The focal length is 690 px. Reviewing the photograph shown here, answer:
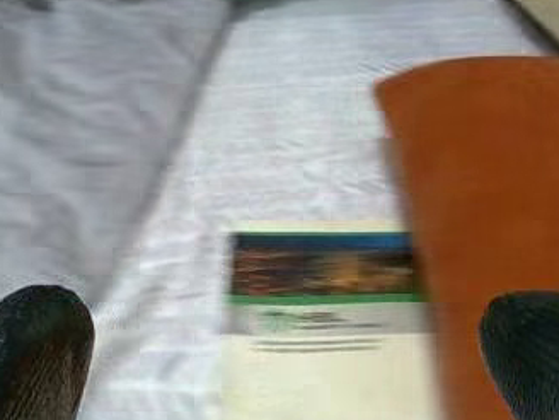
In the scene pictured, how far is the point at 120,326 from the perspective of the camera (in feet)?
1.646

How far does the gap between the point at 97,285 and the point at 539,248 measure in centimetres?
32.6

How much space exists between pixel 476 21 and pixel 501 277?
0.699 m

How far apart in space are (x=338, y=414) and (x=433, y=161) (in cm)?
20.1

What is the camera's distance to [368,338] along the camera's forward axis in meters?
0.483

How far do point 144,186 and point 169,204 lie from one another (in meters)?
0.032

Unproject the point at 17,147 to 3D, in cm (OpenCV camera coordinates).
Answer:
(-27.0, -6.4, 70.9)

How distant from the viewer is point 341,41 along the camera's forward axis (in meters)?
0.959

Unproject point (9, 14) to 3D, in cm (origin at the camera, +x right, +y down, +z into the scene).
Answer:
(-40.1, -28.9, 103.2)

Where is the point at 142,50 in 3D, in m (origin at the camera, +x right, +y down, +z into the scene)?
(-0.178, -0.205, 0.907)

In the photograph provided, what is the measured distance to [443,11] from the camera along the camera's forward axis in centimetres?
103.4

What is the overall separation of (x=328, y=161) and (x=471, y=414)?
401 millimetres

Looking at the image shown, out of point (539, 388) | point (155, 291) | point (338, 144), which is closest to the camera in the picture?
point (539, 388)

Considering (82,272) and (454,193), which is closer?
(454,193)

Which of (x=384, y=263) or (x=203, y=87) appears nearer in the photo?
(x=384, y=263)

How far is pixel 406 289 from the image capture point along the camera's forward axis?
524 mm

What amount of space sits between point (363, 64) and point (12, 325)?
2.806 feet

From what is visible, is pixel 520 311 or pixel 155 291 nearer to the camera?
pixel 520 311

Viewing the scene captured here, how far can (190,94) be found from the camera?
2.720ft

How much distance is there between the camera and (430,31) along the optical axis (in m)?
0.976

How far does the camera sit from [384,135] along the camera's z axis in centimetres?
74.0

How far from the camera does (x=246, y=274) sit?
54.6cm

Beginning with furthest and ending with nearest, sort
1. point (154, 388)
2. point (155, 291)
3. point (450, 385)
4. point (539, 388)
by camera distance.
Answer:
point (155, 291)
point (154, 388)
point (450, 385)
point (539, 388)
